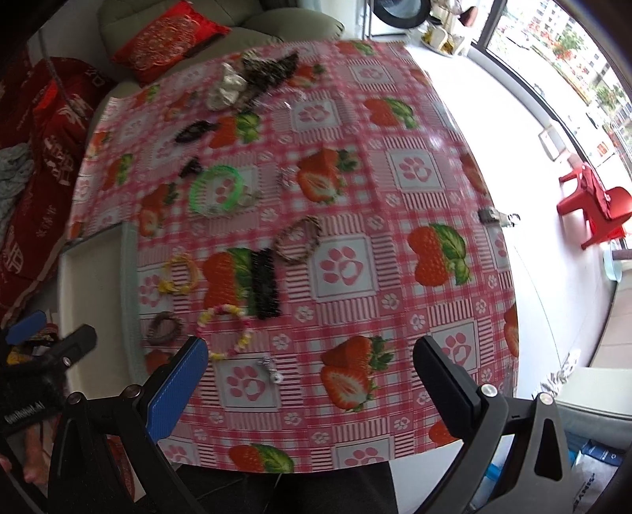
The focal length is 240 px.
From the viewpoint of this photo, the spot at <334, 257> is 27 centimeters away.
Measured in 3D, the distance from the spot at <388, 261> to the spot at <323, 286> is 8 centimeters.
distance from the spot at <208, 194> to the spot at <428, 361> is roughly 32 centimeters
Looking through the camera, the spot at <323, 286> is about 27 centimeters away.
In camera coordinates, the spot at <208, 194> has a depth of 30 centimeters.
